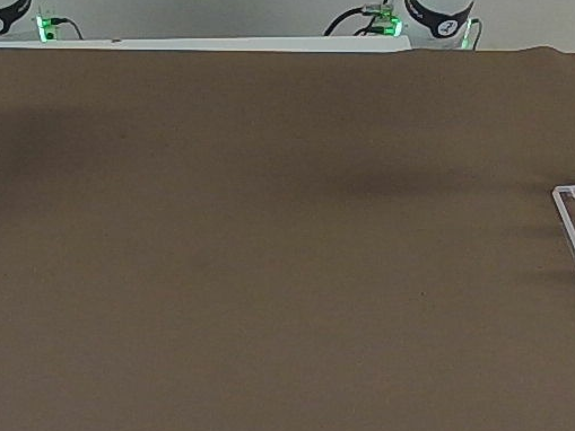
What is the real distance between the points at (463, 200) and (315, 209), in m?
0.23
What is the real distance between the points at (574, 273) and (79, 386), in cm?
70.5
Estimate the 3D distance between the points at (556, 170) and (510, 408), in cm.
40.8
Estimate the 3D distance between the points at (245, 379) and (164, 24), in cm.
133.4
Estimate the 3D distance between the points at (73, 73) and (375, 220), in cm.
56.7
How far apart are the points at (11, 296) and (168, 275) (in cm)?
21.8
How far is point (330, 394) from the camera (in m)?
0.88
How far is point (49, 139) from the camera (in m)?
1.12
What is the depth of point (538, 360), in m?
0.91
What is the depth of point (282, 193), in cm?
106.4
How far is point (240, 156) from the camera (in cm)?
110.4
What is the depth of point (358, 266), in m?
0.99
